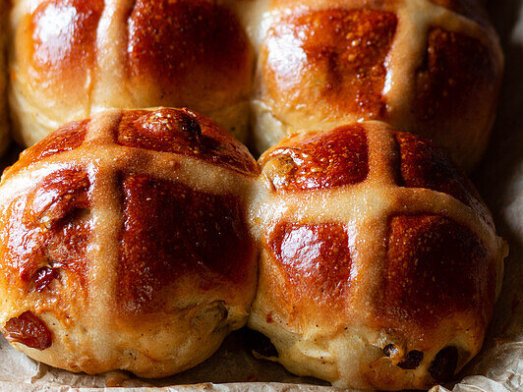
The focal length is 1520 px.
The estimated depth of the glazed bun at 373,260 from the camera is 43 cm.
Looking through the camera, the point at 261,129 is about 49 cm away.
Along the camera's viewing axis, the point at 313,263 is 43 cm out.
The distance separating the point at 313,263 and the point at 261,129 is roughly 7 cm.
